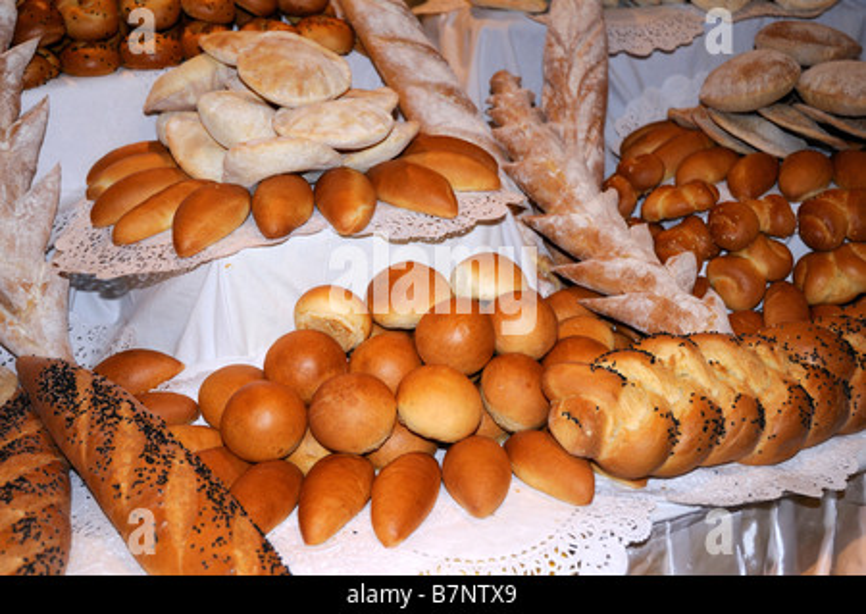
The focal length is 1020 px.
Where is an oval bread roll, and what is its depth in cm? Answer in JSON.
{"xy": [405, 497], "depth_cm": 82.5}
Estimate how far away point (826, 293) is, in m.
1.211
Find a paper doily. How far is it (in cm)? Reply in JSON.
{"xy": [164, 260], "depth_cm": 96.8}
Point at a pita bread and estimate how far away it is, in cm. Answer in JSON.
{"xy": [335, 124], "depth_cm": 99.6}
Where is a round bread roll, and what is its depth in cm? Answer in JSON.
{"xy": [749, 81], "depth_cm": 126.0}
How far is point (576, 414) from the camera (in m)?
0.844
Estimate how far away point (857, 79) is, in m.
1.224
